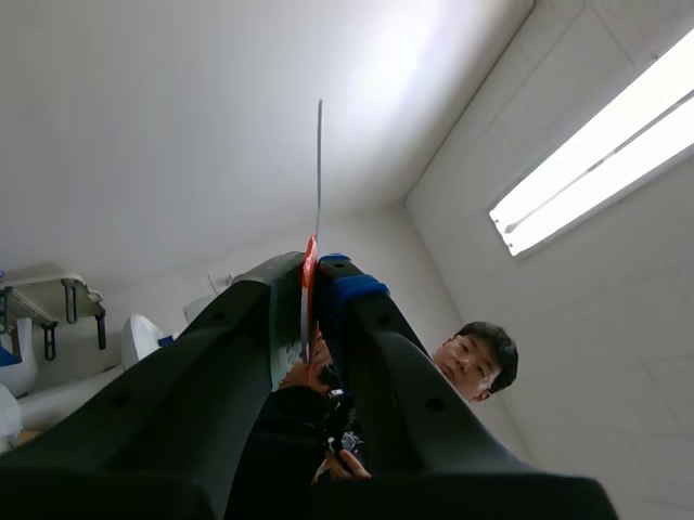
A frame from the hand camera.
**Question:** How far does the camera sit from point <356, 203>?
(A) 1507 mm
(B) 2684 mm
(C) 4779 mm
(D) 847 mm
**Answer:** B

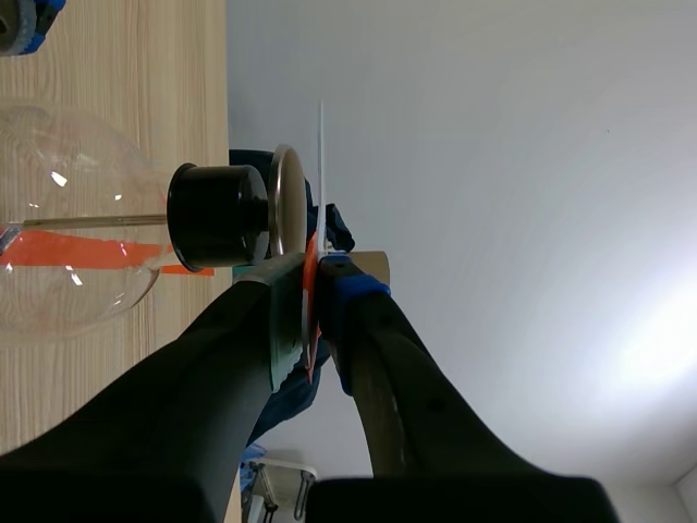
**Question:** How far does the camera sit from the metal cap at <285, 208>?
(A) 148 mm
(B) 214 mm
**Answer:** A

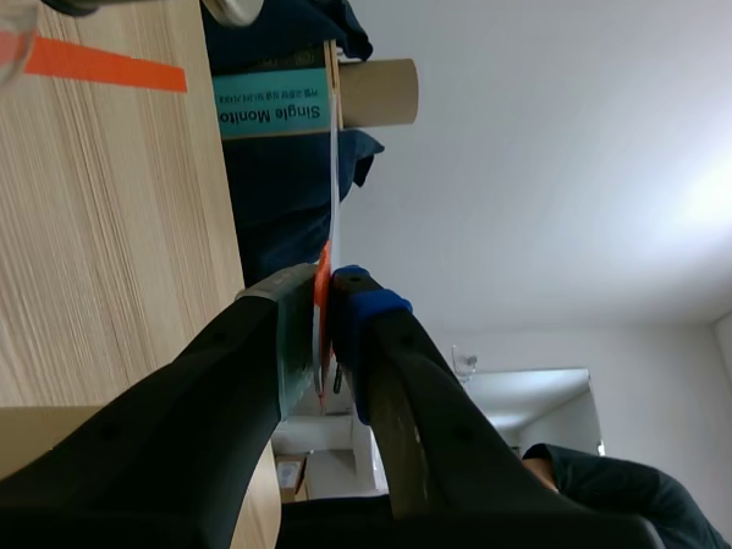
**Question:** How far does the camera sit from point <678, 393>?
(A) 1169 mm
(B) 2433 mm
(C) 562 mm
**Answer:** B

